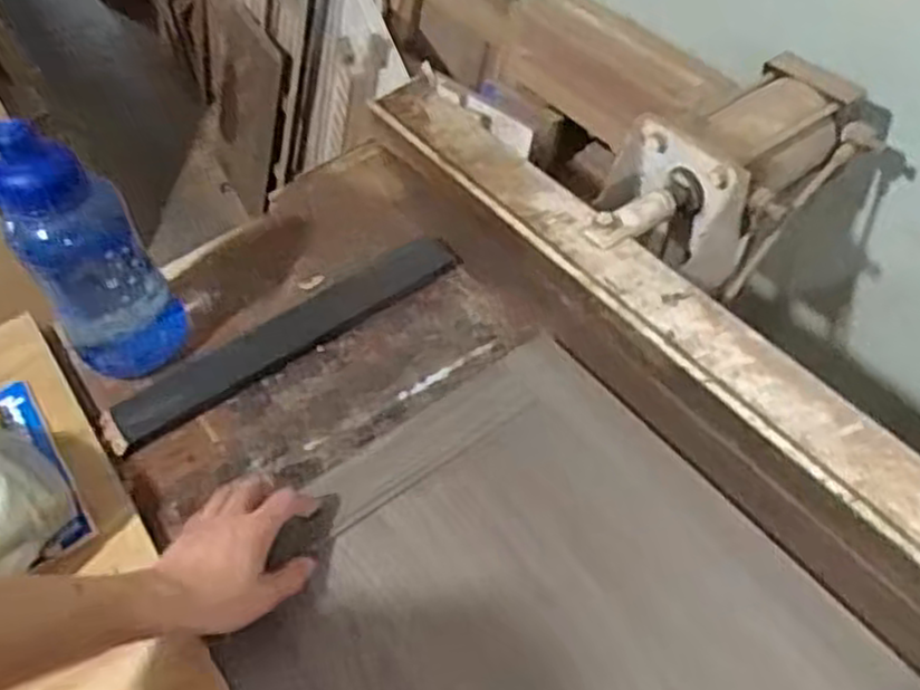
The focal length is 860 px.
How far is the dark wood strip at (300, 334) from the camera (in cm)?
85.4
